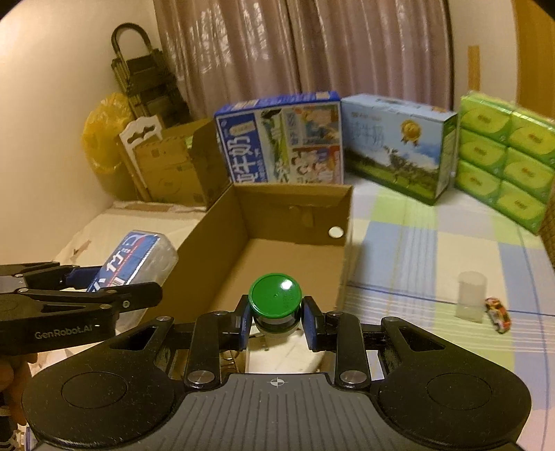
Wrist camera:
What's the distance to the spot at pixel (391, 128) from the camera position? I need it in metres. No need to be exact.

about 0.49m

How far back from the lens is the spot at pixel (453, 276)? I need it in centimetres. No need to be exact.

about 37cm

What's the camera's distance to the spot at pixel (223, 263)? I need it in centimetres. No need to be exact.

about 44cm

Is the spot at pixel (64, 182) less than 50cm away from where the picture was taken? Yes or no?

no

